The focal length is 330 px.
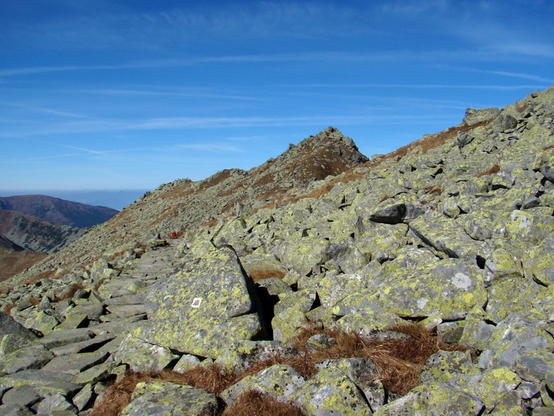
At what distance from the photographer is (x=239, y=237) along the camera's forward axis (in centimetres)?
1949

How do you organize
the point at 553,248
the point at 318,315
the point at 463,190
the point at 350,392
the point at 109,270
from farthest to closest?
the point at 109,270, the point at 463,190, the point at 318,315, the point at 553,248, the point at 350,392

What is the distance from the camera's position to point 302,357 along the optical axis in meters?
6.74

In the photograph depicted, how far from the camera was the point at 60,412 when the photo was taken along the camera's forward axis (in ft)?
23.8

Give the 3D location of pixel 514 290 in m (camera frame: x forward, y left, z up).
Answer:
(6.05, -4.42, -1.54)

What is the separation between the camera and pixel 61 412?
7223 millimetres

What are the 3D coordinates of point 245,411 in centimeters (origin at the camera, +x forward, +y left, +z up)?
(550, 51, -333)

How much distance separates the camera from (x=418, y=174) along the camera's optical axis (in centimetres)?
1660

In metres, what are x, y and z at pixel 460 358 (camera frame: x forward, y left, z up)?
(5.12, -2.88, -2.36)

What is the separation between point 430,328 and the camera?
6387 millimetres

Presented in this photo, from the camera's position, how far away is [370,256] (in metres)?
10.4

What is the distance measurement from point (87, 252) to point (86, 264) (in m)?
22.8

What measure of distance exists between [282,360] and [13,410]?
239 inches

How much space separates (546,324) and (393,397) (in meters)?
2.54

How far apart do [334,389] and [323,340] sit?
1.95 m

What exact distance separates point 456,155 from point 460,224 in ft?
39.5

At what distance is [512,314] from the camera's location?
5.28 m

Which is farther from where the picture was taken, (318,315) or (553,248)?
(318,315)

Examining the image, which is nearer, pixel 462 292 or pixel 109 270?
pixel 462 292

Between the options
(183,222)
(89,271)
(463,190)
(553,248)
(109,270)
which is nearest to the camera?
(553,248)

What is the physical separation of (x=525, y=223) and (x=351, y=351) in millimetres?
4997

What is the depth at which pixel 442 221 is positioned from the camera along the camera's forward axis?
9266 millimetres

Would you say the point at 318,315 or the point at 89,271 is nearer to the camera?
the point at 318,315
